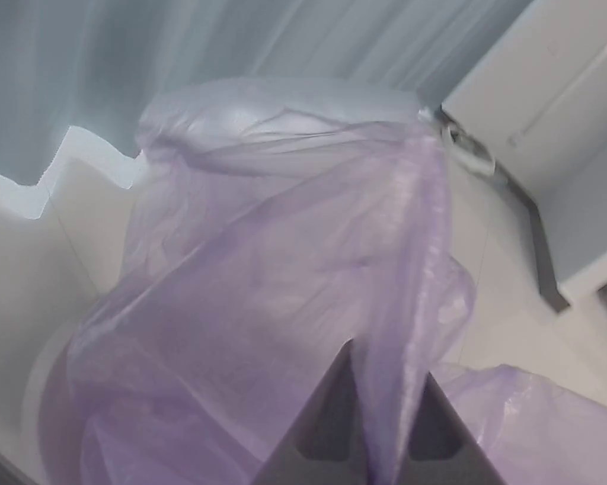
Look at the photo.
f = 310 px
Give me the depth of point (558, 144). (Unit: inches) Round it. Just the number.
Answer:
60
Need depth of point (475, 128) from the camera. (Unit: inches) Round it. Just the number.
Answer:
71
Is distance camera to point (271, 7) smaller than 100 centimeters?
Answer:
yes
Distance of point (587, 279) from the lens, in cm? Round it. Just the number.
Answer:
93
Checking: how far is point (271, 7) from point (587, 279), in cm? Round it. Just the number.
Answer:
144
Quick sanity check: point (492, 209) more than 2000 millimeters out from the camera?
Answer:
no
